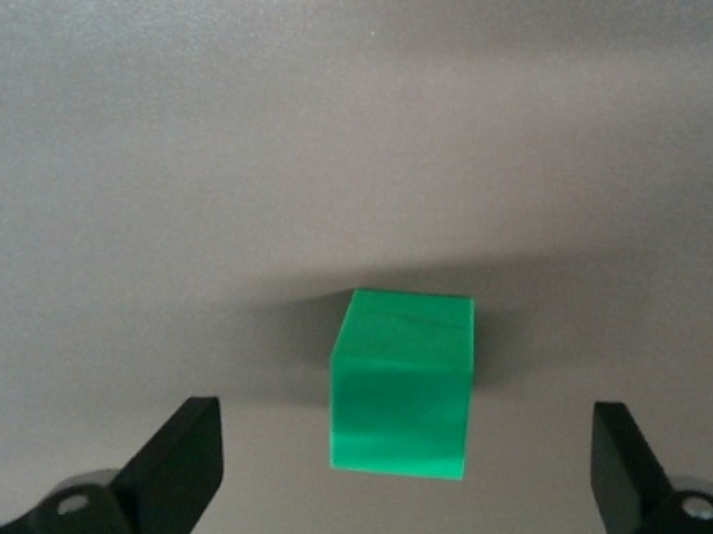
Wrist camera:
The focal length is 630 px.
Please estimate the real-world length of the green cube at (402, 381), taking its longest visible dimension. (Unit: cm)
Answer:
I'd put the green cube at (402, 381) at 4.6 cm.
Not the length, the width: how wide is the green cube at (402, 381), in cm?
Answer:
Somewhere near 3.2 cm.
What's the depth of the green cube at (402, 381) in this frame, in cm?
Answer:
About 14.6 cm from the camera.
